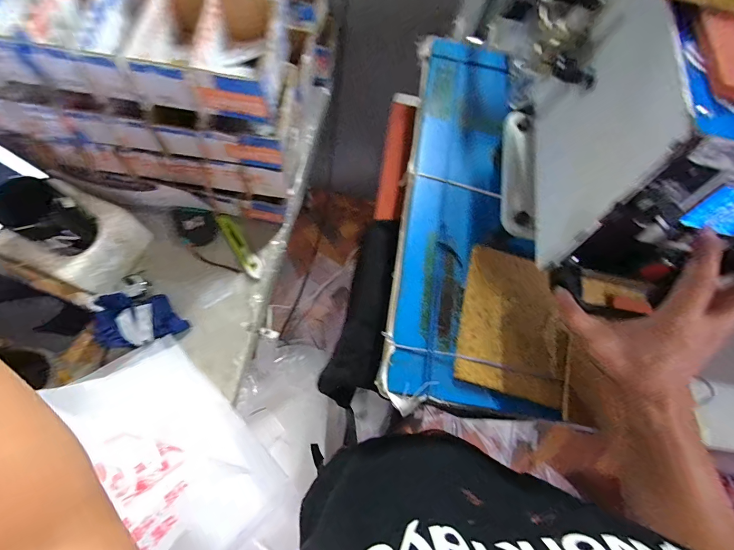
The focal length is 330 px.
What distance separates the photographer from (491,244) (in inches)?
18.37

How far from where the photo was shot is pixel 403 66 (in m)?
0.868

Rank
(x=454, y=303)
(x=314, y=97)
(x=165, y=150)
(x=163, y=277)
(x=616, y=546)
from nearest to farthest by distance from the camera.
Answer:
1. (x=616, y=546)
2. (x=454, y=303)
3. (x=165, y=150)
4. (x=163, y=277)
5. (x=314, y=97)

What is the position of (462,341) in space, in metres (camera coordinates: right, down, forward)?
(0.122, 0.085, 0.423)

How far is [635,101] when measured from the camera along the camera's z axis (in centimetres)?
25.8

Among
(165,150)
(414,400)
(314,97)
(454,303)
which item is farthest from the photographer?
(314,97)

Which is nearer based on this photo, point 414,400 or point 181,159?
point 414,400

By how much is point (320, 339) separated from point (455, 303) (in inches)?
42.70

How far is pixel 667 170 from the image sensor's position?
0.785 feet

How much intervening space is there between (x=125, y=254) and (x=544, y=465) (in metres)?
1.611

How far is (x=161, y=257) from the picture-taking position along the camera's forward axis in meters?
0.658

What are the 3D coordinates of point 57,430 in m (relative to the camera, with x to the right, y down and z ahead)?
(-0.240, 0.121, 0.257)

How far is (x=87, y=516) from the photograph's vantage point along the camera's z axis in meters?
0.241

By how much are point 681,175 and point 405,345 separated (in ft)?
0.984

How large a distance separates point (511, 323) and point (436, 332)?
0.331ft

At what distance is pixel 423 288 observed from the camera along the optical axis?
17.60 inches

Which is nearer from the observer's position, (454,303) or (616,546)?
(616,546)

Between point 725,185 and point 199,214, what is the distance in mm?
721

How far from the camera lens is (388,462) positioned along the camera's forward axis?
1.310 feet

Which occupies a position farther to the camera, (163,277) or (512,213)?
(163,277)

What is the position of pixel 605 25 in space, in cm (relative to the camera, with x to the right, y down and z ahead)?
(22.9, -24.0, 31.8)

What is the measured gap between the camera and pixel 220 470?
1.771 ft

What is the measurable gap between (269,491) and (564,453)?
125.4 cm
